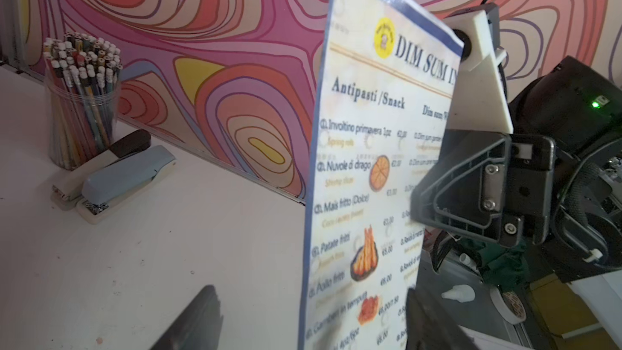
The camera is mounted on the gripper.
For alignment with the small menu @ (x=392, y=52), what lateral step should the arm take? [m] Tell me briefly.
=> 0.034 meters right or so.
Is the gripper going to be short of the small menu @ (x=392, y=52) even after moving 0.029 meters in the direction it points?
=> Yes
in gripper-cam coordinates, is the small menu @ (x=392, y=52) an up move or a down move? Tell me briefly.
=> Up.
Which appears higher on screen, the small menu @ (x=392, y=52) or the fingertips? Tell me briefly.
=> In the picture, the small menu @ (x=392, y=52) appears higher than the fingertips.
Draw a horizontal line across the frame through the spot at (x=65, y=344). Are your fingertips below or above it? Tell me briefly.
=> The fingertips appear above the spot at (x=65, y=344) in the frame.
